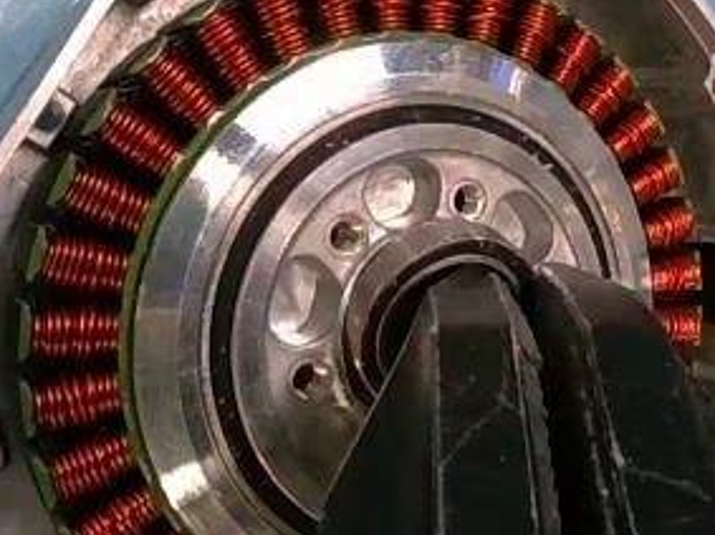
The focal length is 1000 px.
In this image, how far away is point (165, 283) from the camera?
93 millimetres

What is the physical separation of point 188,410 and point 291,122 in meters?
0.029

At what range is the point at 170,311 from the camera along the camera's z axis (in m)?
0.093

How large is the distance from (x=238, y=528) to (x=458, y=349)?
3.0 centimetres

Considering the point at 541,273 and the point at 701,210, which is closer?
the point at 541,273

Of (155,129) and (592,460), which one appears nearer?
(592,460)

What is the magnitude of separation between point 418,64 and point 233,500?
0.046 m

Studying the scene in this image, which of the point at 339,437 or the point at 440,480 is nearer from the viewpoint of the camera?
the point at 440,480

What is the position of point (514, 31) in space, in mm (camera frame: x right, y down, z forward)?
(17, -26, 105)

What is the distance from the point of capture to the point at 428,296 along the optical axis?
0.305 ft

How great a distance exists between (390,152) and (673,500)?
48mm

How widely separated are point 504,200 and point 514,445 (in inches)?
1.68

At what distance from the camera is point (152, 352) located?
0.304 ft

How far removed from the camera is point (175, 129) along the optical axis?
0.093 metres

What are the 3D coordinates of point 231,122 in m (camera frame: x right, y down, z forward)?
(-0.012, -0.014, 0.094)

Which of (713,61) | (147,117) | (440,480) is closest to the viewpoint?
(440,480)

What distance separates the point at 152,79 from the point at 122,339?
0.024 metres

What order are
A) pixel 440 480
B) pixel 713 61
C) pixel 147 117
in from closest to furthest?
pixel 440 480
pixel 147 117
pixel 713 61

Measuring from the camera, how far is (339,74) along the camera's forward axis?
0.320ft

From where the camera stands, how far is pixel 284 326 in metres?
0.097

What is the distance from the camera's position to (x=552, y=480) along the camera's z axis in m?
0.066

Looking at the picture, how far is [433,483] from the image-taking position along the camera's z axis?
64mm

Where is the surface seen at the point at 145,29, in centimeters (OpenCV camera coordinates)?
(-2.0, -2.3, 9.4)
